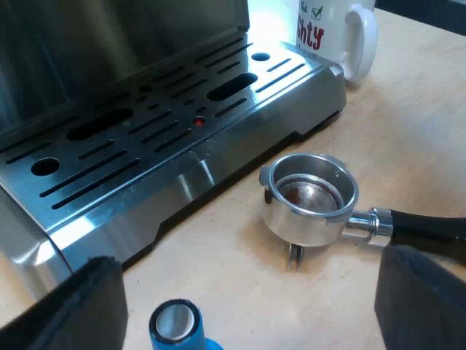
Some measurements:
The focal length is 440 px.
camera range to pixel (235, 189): 0.372 m
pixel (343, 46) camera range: 0.475 m
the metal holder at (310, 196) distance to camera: 0.302 m
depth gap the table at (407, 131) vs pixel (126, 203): 0.144 m
